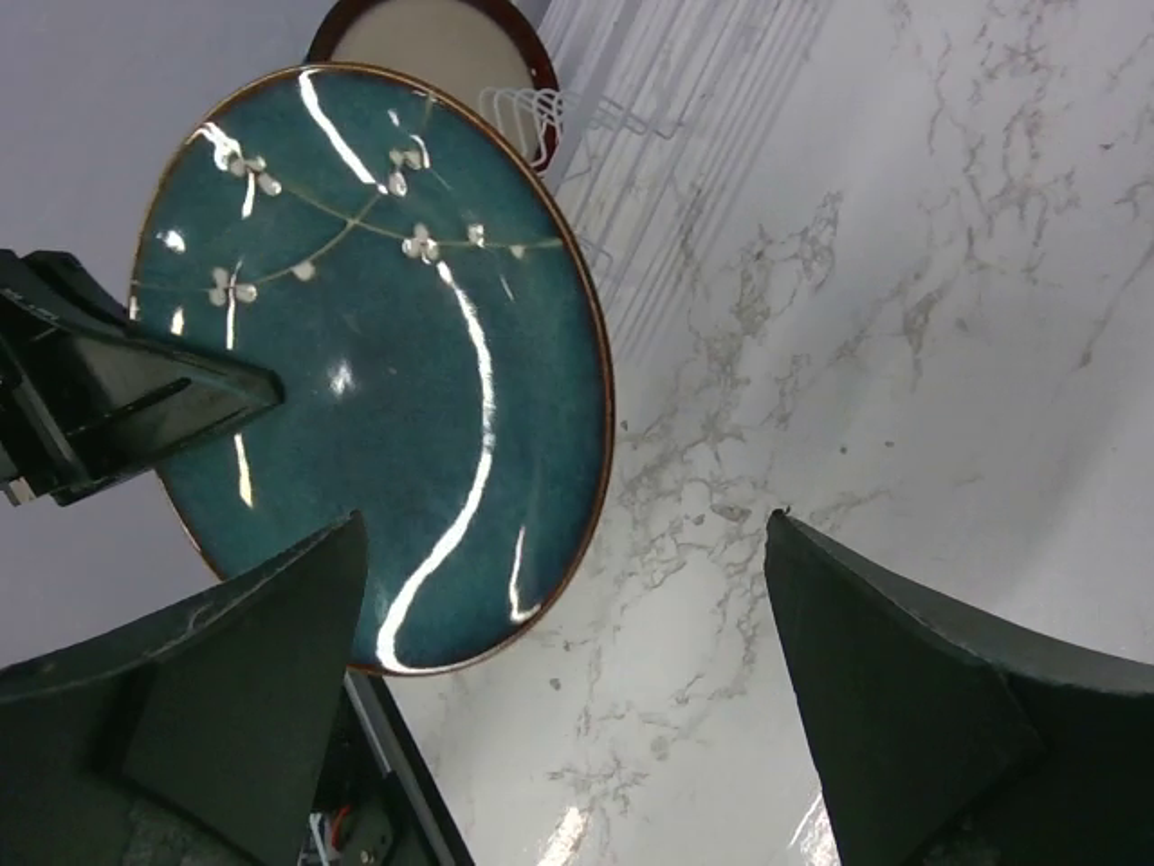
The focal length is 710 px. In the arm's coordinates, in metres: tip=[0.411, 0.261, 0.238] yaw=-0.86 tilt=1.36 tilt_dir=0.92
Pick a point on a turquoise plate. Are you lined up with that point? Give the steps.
Turquoise plate: at (347, 235)
Spot straight below the gripper: (943, 630)
Offset right in the picture ≈ -0.080 m
Offset up in the picture ≈ 0.112 m
Picture right, in the arm's axes = (cos(yaw), sin(yaw)) = (cos(-0.86), sin(-0.86)) = (0.652, -0.758)
Picture up, in the arm's axes = (-sin(yaw), cos(yaw)) = (0.758, 0.652)
Move = offset right × picture right + offset up × picture up = -0.080 × (0.652, -0.758) + 0.112 × (0.758, 0.652) = (0.033, 0.134) m
Target = tip + move = (0.411, 0.261) + (0.033, 0.134) = (0.444, 0.395) m
Length of the move = √(0.033² + 0.134²) = 0.138 m
Lined up (within 0.02 m)? 0.138 ≥ 0.02, so no
